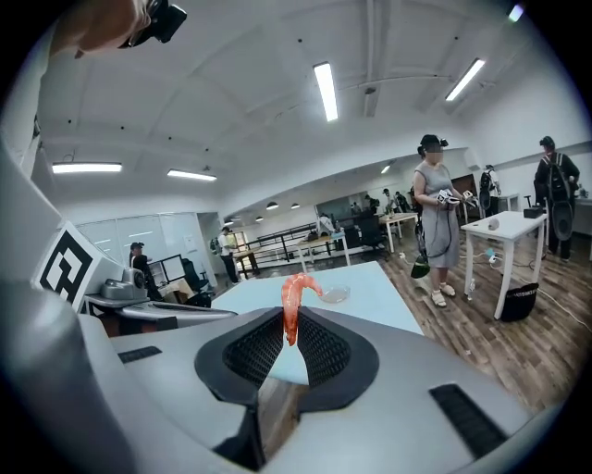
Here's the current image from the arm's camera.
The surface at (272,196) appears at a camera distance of 389 cm.
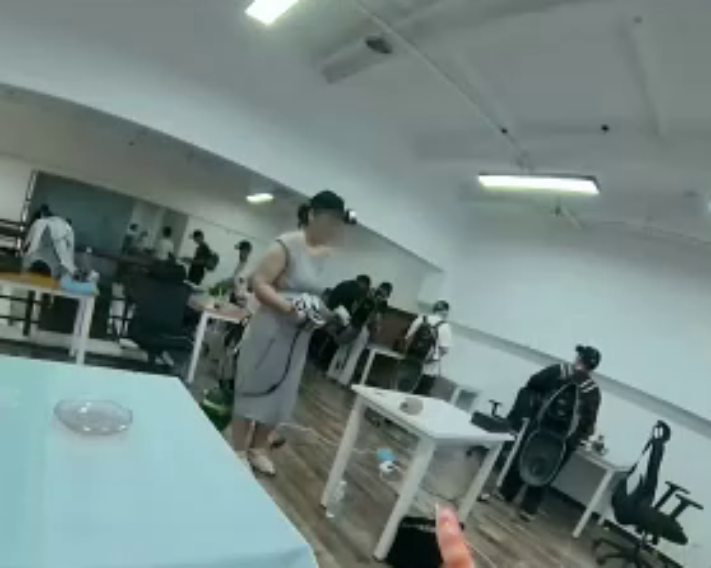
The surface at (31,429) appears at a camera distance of 52 cm.
